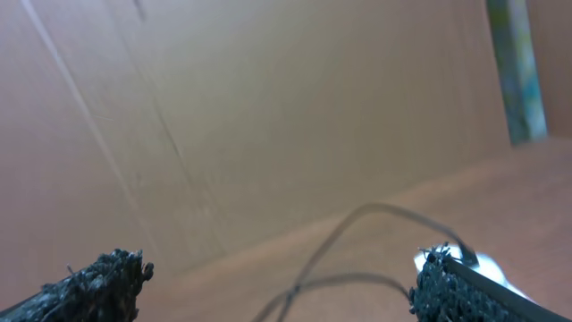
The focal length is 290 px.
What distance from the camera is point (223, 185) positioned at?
618 millimetres

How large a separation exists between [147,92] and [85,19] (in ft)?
0.560

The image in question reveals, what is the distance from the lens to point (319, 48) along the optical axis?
567 mm

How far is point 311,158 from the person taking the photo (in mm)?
613

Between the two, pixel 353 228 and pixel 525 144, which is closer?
pixel 353 228

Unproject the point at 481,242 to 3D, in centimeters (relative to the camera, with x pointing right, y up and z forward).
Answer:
(27.2, -11.4, 39.5)

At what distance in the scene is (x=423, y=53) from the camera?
574 mm

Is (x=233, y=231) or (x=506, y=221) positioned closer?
(x=506, y=221)

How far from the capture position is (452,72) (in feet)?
1.915

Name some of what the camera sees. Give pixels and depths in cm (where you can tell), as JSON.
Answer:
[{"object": "socket", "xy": [487, 264], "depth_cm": 28.5}, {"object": "cable", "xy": [349, 217]}]

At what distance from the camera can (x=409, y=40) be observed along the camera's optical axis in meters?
0.568

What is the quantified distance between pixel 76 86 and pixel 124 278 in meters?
0.631

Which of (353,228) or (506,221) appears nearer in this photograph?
(506,221)

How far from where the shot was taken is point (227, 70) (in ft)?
1.874

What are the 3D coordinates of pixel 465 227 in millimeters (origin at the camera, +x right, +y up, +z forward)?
(275, -103, 436)

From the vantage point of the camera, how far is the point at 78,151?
0.594 metres

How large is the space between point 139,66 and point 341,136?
0.426 metres

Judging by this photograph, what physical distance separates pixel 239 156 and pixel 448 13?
49.8 centimetres
